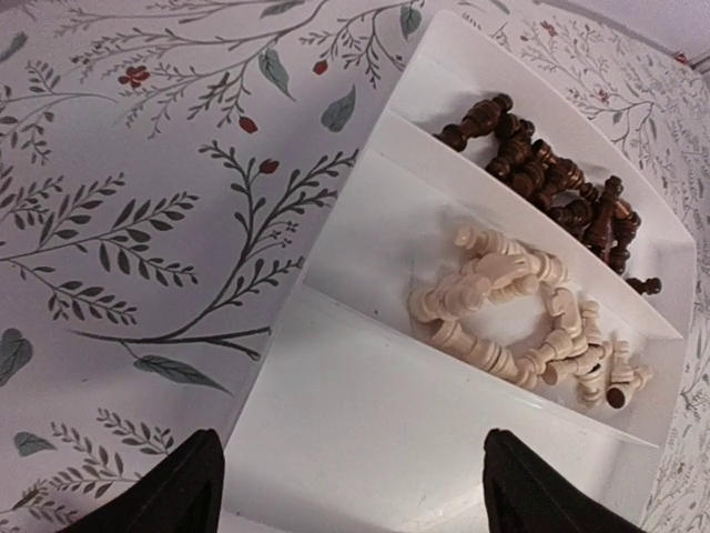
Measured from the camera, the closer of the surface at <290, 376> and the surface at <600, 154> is the surface at <290, 376>.
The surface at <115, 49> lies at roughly 149 millimeters from the camera.
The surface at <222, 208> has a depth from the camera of 155 millimeters.
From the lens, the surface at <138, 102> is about 149 millimeters away.
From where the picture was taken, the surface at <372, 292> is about 168 millimeters away.
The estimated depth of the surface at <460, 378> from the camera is 174 millimeters.
